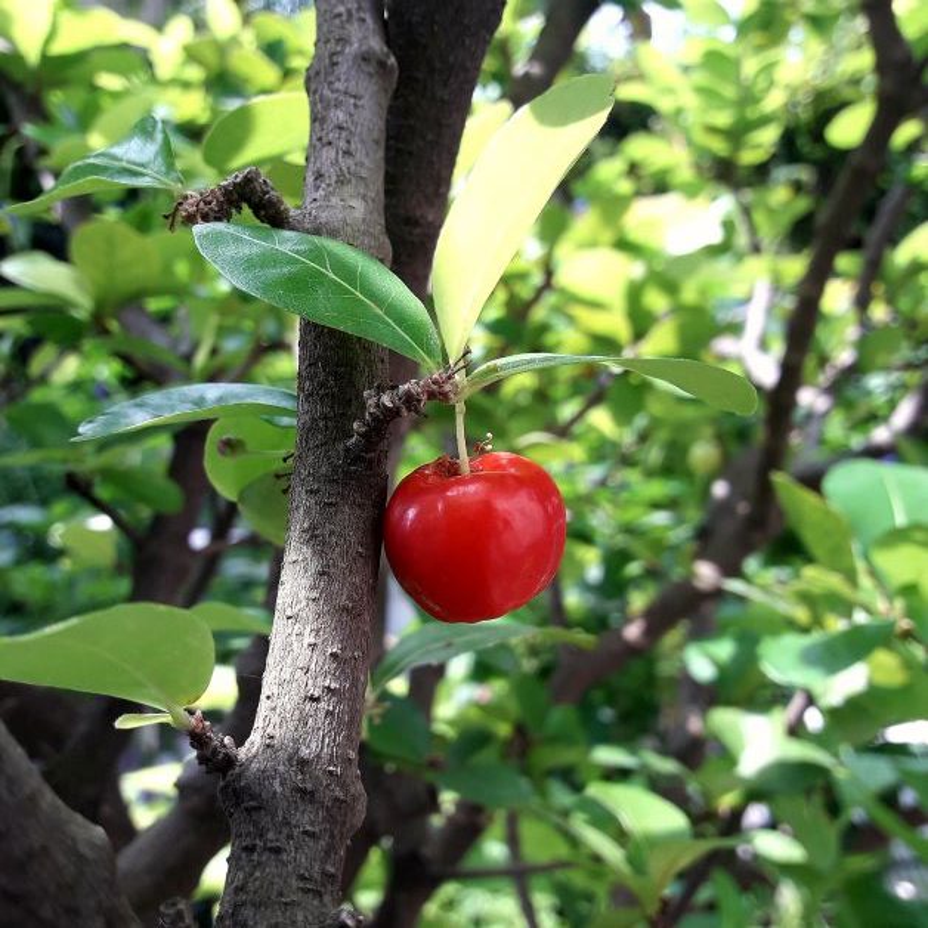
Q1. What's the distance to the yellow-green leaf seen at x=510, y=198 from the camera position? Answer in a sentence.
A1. The yellow-green leaf seen at x=510, y=198 sits 7.6 inches from the camera.

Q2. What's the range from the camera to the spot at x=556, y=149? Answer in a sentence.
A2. Looking through the camera, the spot at x=556, y=149 is about 7.5 inches away.

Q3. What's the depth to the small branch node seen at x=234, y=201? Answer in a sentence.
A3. From the viewpoint of this photo, the small branch node seen at x=234, y=201 is 7.5 inches away.

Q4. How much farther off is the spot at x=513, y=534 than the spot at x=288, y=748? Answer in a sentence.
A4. The extra depth of the spot at x=513, y=534 over the spot at x=288, y=748 is 1.2 inches.

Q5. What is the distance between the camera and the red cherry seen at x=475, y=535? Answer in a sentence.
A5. Judging by eye, the red cherry seen at x=475, y=535 is 7.3 inches from the camera.

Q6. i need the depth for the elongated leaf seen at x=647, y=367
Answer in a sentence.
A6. Relative to the camera, the elongated leaf seen at x=647, y=367 sits at a depth of 7.0 inches.

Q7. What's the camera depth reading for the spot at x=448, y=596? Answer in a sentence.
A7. The estimated depth of the spot at x=448, y=596 from the camera is 7.4 inches.

